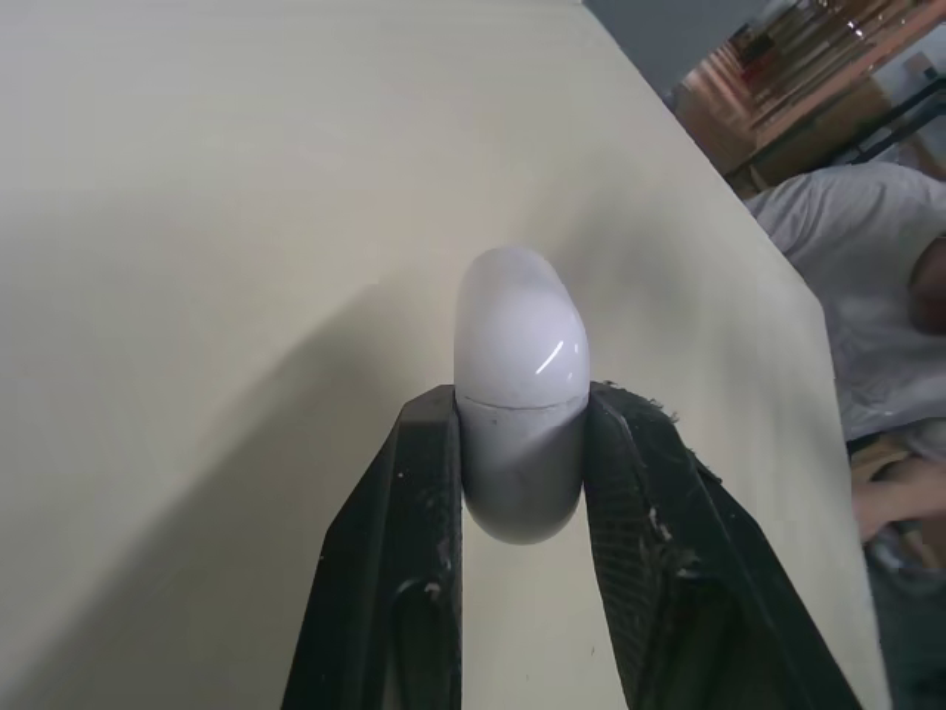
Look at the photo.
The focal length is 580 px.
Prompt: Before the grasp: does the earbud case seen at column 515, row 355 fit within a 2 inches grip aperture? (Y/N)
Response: Y.

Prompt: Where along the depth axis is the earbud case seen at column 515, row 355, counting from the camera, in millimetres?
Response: 78 millimetres.

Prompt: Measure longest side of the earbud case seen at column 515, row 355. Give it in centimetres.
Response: 4.7 centimetres.

